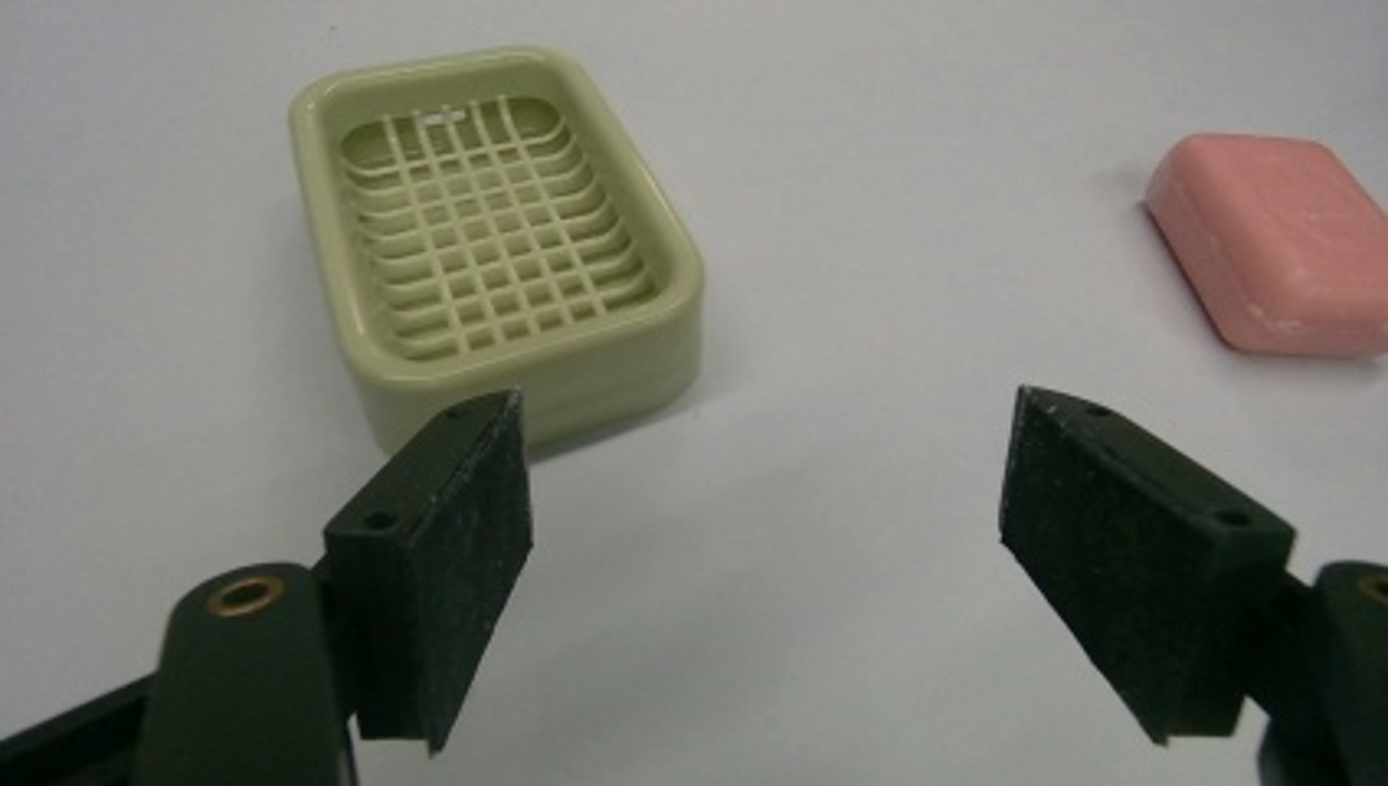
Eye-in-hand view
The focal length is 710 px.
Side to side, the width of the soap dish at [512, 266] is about 8.2 centimeters.
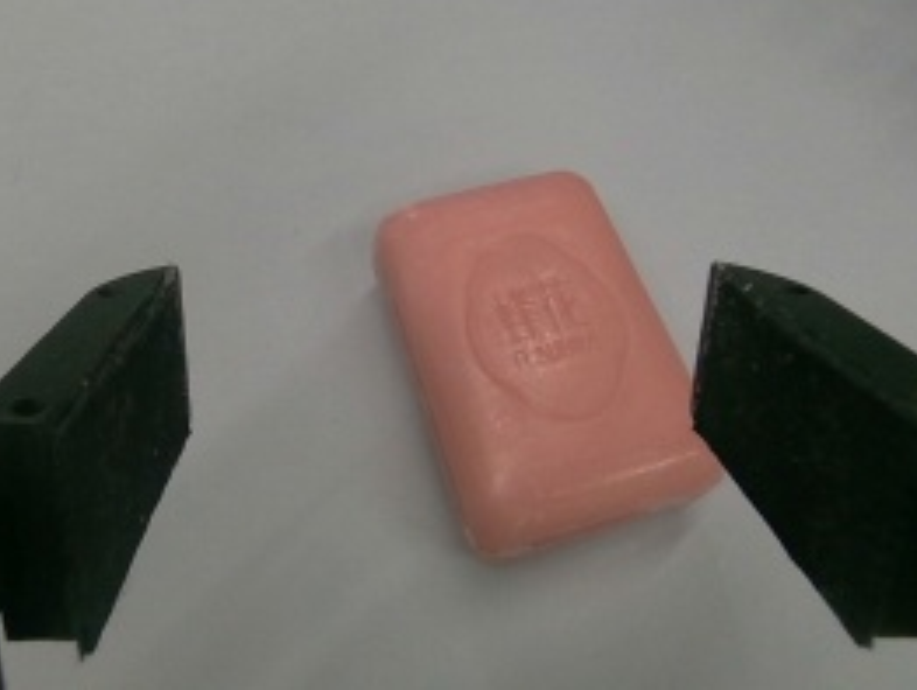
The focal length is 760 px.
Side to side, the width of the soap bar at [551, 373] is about 5.1 centimeters.
